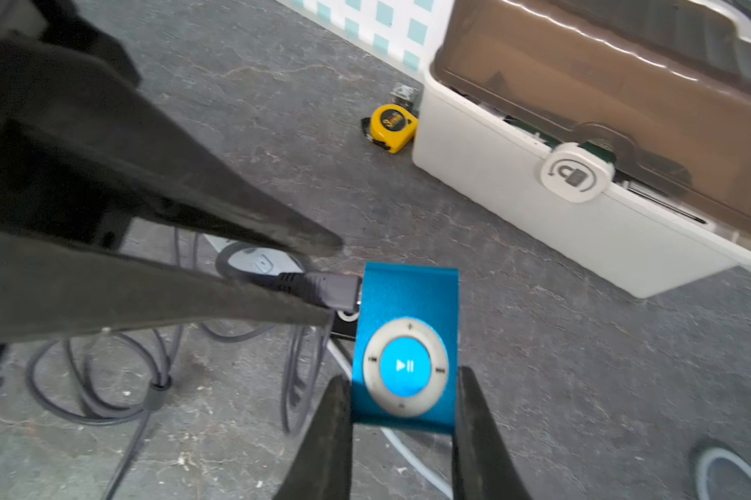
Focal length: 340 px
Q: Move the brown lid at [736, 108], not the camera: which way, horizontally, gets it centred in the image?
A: left
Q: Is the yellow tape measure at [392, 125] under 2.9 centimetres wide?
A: no
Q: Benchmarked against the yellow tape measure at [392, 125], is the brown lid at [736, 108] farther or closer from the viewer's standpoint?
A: closer
